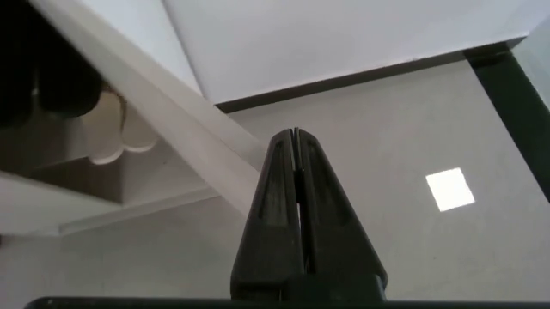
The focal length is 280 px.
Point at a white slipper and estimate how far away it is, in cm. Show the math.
Location: (101, 120)
Edge pixels: (84, 132), (121, 123)
Apparent span = sqrt((121 - 84)^2 + (132 - 123)^2) = 38 px
Real span ≈ 7.9 cm
Depth = focal length * real span / apparent span = 280 * 7.9 / 38 = 58.2 cm
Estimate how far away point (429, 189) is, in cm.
96.3
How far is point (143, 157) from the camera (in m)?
0.834
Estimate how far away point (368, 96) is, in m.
1.037
